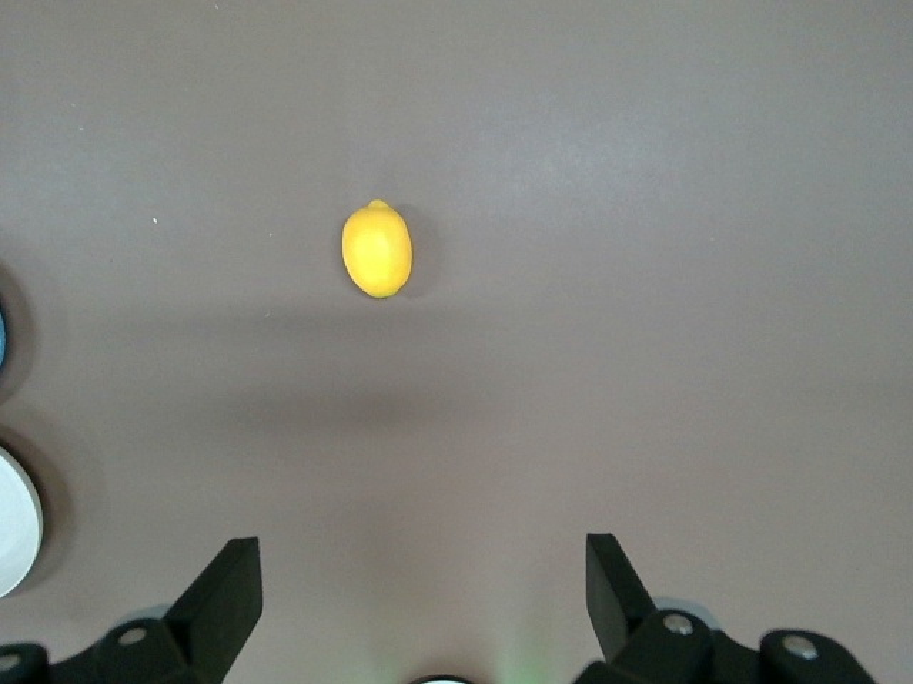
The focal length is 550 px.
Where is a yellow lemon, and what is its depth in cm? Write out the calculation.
Location: (377, 250)
Edges: (357, 210), (398, 291)
Size in the image = √((398 − 357)² + (291 − 210)²) = 91 px
Physical size ≈ 8.4 cm
Depth = focal length × physical size ÷ size in the image = 550 × 8.4 ÷ 91 = 50.8 cm
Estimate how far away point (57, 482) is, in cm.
62.2
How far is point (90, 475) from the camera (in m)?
0.62
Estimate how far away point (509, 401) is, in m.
0.59
